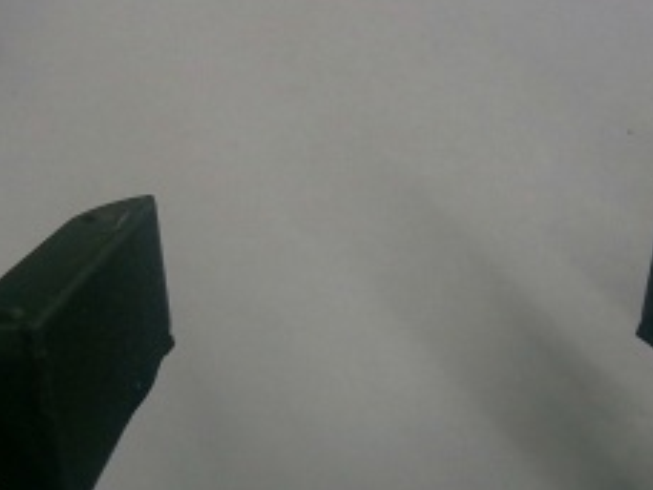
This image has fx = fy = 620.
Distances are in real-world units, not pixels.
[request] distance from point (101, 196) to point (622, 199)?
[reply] Around 15.3 cm.
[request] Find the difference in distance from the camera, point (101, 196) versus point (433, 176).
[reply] 3.3 cm behind.
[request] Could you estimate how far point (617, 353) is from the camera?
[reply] 13.5 cm, roughly.
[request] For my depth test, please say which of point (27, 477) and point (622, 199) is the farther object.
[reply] Point (622, 199) is further away.
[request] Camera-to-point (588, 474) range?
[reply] About 12.8 cm.
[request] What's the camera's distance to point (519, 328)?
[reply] 14.4 cm from the camera.
